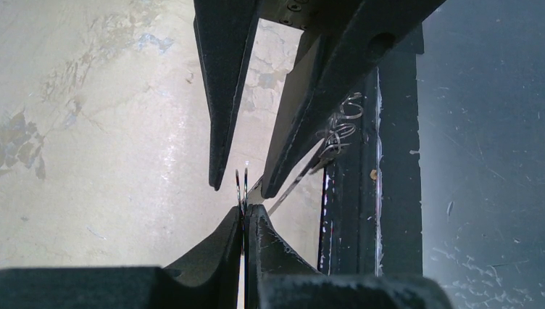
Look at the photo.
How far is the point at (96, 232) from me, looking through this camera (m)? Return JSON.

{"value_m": 0.372}

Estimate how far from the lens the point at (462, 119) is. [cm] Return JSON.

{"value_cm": 39.1}

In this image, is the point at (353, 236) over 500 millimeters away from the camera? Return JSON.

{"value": false}

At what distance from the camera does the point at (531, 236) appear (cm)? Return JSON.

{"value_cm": 34.1}

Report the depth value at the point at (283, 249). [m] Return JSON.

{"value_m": 0.092}

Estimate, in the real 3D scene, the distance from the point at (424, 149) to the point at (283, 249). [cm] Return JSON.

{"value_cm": 34.3}

